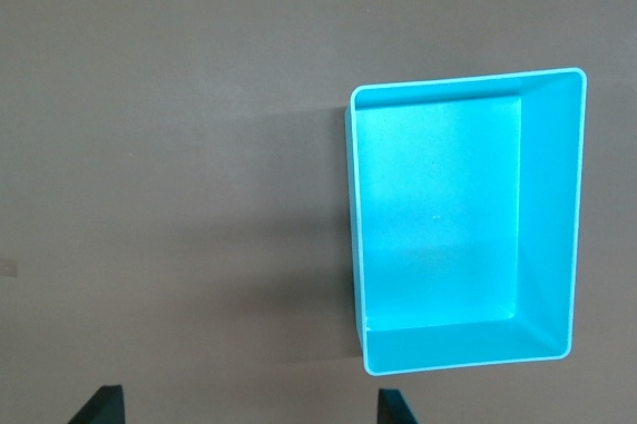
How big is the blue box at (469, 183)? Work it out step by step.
Physical size ≈ 32.4 cm
Endpoints: (464, 78), (480, 364)
Size in pixels = sqrt((480 - 464)^2 + (364 - 78)^2) = 286 px
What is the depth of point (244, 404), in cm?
61.1
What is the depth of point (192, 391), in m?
0.606
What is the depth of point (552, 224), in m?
0.500
